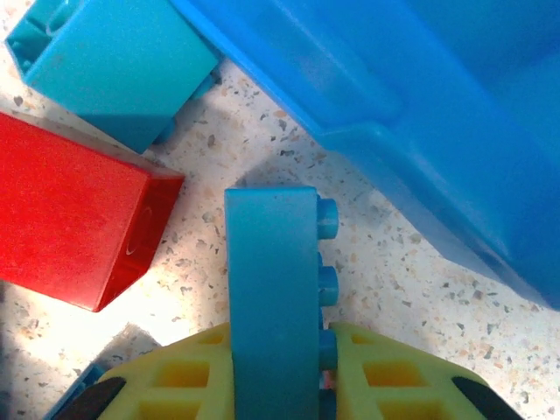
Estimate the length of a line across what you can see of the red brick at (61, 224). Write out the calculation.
Actual span ≈ 3.2 cm
Edge pixels: (36, 291), (91, 148)
Span in the image = sqrt((91 - 36)^2 + (291 - 148)^2) = 153 px
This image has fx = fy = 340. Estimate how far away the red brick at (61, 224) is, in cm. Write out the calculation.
Distance = focal length * actual span / span in the image = 340 * 3.2 / 153 = 7.1 cm
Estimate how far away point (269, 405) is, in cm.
7.4
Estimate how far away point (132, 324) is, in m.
0.103
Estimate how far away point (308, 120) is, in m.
0.073
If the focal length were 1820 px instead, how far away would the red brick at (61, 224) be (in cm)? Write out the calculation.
Distance = focal length * actual span / span in the image = 1820 * 3.2 / 153 = 38.1 cm
